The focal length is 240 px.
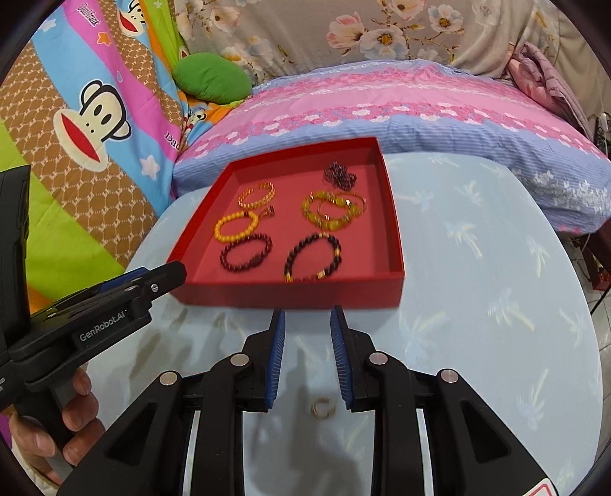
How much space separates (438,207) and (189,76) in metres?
0.916

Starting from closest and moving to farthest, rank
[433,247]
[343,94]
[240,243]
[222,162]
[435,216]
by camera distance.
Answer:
[433,247]
[435,216]
[240,243]
[222,162]
[343,94]

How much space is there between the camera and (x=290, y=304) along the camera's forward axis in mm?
203

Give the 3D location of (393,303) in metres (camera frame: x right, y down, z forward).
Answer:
(0.071, 0.038, 0.182)

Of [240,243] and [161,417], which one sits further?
[240,243]

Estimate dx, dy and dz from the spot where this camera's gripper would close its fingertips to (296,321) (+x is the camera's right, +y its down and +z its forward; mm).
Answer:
(-10, 21, 77)

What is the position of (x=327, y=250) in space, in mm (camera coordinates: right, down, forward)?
(22, -7, 249)

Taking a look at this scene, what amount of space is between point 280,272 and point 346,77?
84.5 cm

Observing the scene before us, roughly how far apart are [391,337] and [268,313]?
11.4cm

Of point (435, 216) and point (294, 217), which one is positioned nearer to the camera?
point (435, 216)

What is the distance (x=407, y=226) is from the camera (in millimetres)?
240

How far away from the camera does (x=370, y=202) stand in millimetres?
280

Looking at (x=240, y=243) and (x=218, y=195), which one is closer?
(x=240, y=243)

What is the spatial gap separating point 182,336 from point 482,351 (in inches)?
11.47

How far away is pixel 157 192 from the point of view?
429mm

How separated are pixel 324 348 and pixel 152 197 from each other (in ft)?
1.507

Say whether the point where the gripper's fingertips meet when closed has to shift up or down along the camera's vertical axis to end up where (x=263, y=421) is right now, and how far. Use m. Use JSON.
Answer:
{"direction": "down", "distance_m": 0.096}

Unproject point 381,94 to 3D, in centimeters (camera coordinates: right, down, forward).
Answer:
(19.6, -42.6, 49.0)

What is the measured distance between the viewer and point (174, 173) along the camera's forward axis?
18.82 inches

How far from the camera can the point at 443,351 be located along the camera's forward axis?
0.501 feet

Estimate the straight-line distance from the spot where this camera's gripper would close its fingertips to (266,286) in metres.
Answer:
0.063

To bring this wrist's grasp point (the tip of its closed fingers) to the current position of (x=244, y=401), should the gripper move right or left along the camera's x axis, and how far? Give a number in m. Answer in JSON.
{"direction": "left", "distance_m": 0.021}

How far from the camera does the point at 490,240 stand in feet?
0.649

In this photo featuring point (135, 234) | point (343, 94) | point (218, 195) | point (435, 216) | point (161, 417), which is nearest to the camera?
point (161, 417)

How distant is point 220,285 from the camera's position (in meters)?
0.193

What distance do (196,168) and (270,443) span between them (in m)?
0.517

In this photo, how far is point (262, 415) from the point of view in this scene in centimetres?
15.8
